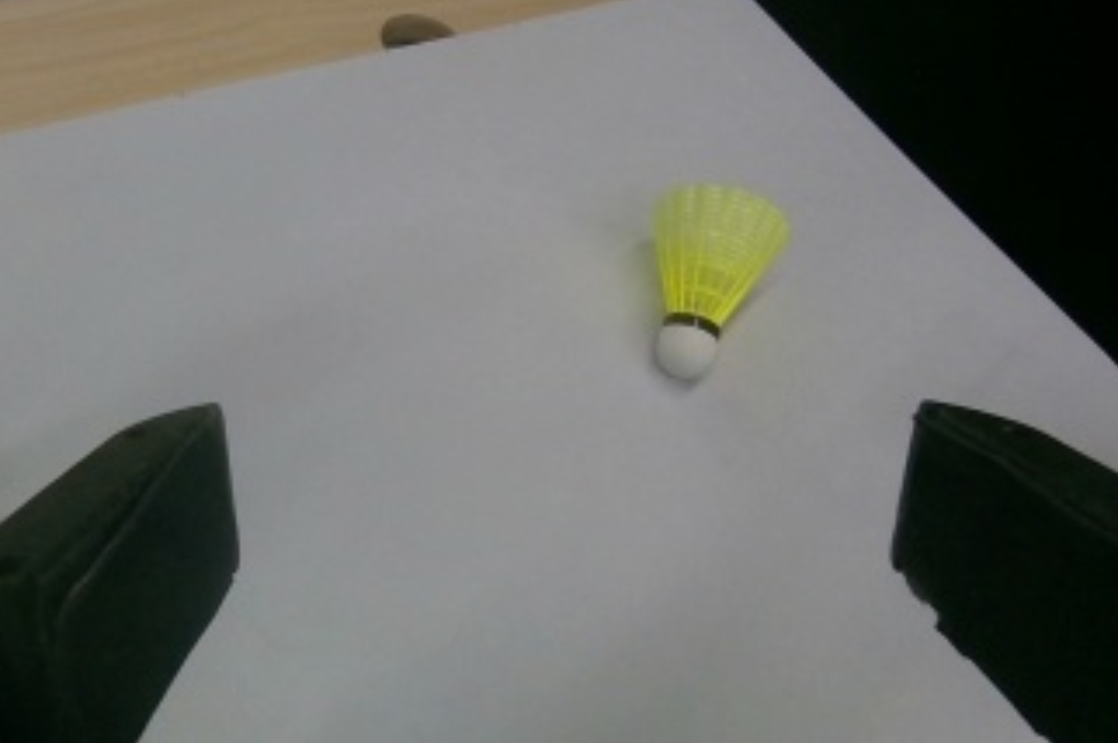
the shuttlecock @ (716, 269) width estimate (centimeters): 4.7
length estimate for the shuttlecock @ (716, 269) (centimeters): 6.9
